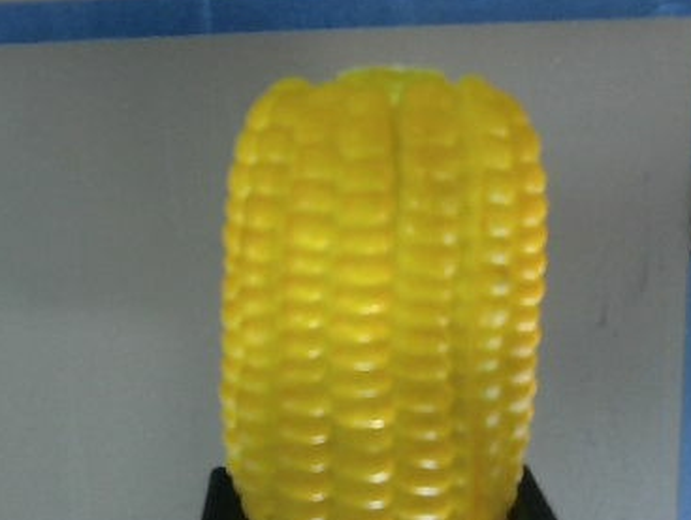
Question: How far from the camera would you say pixel (656, 370) is?
[a] 0.222 m
[b] 0.420 m
Answer: [a]

Question: Compute the depth of pixel (322, 289) in camera coordinates.
[a] 0.121 m
[b] 0.061 m
Answer: [a]

Question: How far apart, point to point, are pixel (674, 517) and pixel (262, 242)?
[a] 0.160 m
[b] 0.088 m
Answer: [a]

